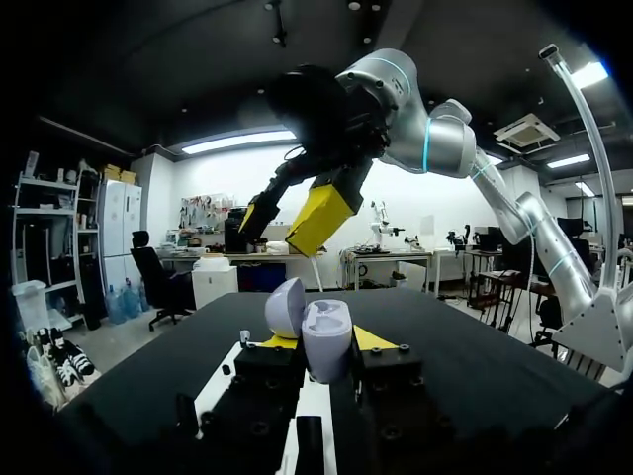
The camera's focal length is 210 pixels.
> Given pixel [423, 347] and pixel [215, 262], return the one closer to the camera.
pixel [423, 347]
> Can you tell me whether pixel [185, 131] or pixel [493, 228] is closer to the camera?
pixel [185, 131]
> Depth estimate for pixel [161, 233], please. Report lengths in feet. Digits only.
9.0
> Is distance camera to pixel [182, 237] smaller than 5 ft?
No.
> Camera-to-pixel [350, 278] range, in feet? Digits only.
8.9
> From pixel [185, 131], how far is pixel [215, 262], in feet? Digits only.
8.3
